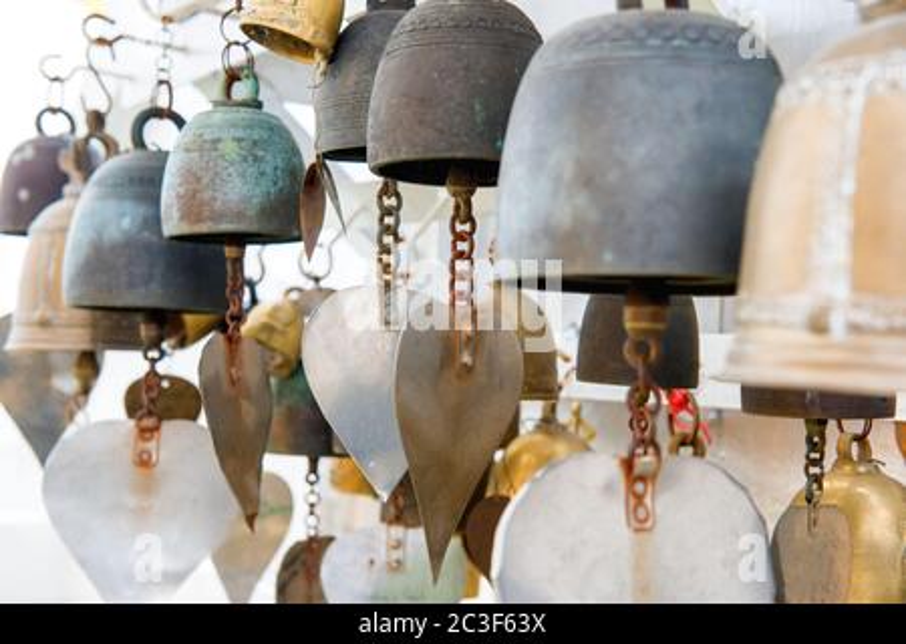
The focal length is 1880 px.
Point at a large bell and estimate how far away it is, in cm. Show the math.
Location: (135, 242)
Edge pixels: (105, 164), (164, 310)
Apparent span = sqrt((164 - 105)**2 + (310 - 164)**2) = 157 px
True span ~ 10.4 cm
Depth = focal length * true span / apparent span = 1880 * 10.4 / 157 = 124.5 cm
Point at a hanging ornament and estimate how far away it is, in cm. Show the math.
Location: (256, 544)
Edge pixels: (228, 596), (282, 479)
Apparent span = sqrt((282 - 228)**2 + (596 - 479)**2) = 129 px
True span ~ 10.6 cm
Depth = focal length * true span / apparent span = 1880 * 10.6 / 129 = 154.5 cm
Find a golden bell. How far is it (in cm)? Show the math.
Location: (534, 453)
Edge pixels: (490, 488), (564, 427)
Apparent span = sqrt((564 - 490)**2 + (488 - 427)**2) = 96 px
True span ~ 7.3 cm
Depth = focal length * true span / apparent span = 1880 * 7.3 / 96 = 143.0 cm
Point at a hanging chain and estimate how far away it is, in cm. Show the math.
Location: (464, 272)
Edge pixels: (460, 186), (468, 369)
Apparent span = sqrt((468 - 460)**2 + (369 - 186)**2) = 183 px
True span ~ 10.9 cm
Depth = focal length * true span / apparent span = 1880 * 10.9 / 183 = 112.0 cm
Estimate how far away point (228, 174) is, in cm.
119.0
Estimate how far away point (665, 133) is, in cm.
90.5
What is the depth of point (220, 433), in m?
1.23
